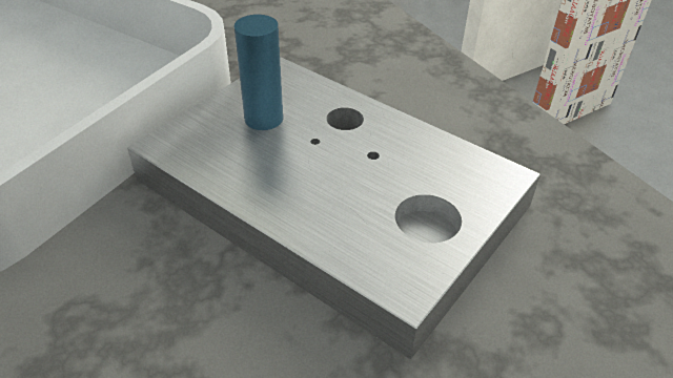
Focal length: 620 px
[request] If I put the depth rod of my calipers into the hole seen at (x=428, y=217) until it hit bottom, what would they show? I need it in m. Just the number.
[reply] 0.011
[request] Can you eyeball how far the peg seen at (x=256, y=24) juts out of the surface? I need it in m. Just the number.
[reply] 0.057
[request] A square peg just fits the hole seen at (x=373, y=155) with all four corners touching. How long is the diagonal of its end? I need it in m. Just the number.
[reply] 0.006
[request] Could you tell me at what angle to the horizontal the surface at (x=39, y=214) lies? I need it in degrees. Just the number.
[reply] 90
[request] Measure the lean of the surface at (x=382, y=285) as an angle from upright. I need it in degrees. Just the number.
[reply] 90
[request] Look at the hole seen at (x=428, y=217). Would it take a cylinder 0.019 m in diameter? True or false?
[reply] True
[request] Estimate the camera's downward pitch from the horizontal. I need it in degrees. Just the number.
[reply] 44
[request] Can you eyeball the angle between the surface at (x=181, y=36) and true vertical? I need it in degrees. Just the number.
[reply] 0
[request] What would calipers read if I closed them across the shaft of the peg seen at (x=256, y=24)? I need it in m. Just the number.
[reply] 0.021
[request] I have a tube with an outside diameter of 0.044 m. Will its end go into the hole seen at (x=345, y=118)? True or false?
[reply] False
